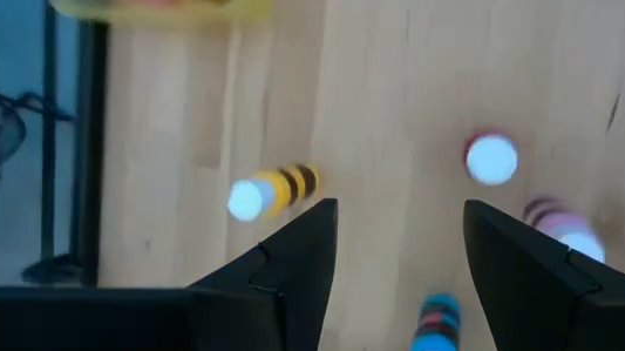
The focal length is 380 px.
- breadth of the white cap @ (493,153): 2.8 cm
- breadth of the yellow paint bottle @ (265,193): 3.2 cm
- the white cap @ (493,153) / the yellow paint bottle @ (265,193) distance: 15.1 cm
